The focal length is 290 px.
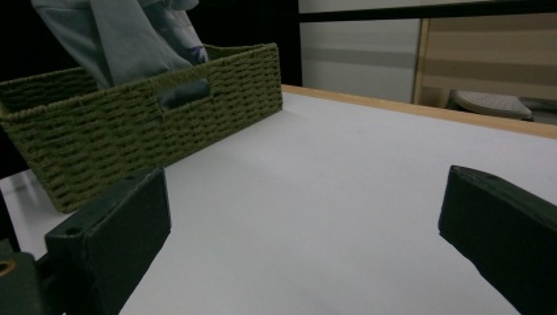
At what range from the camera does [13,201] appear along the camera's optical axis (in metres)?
0.362

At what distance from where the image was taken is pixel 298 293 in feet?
0.686

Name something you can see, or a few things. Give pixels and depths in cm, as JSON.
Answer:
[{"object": "basket", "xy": [151, 118], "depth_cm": 36.7}]

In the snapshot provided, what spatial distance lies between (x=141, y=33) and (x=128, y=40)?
18mm

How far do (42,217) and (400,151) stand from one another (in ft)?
1.425

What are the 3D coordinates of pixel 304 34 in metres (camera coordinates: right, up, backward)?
(0.159, 0.746, -1.733)

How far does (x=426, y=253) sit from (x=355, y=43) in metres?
1.524

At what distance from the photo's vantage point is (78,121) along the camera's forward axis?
1.016ft

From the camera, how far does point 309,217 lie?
27.7 cm

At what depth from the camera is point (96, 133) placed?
1.067 feet

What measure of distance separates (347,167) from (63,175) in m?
0.323

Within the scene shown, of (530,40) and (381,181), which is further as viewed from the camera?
(530,40)

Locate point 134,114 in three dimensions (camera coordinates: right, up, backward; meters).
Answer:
(-0.176, 0.052, -0.350)

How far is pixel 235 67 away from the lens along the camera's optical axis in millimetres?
438

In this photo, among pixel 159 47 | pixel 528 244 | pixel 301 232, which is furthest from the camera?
pixel 159 47

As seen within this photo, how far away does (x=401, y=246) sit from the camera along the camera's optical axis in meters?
0.235

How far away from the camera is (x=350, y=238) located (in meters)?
0.249

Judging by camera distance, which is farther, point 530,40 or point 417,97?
point 417,97
